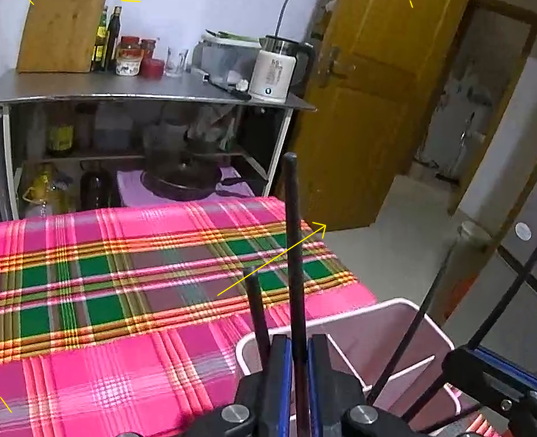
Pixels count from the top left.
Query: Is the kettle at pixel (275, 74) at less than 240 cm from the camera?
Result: yes
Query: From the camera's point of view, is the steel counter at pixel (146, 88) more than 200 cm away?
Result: no
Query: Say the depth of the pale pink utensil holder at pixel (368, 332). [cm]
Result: approx. 24.4 cm
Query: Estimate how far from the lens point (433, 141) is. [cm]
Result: approx. 334.8 cm
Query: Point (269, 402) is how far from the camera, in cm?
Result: approx. 8.0 cm
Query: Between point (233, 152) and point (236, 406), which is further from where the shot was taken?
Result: point (233, 152)
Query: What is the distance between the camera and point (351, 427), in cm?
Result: approx. 6.9 cm
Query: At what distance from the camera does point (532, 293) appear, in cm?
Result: approx. 83.8 cm
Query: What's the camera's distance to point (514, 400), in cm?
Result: approx. 10.0 cm
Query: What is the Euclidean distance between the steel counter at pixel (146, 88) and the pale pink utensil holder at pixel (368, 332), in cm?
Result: approx. 107.9 cm
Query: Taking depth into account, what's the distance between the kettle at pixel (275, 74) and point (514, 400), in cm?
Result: approx. 122.1 cm
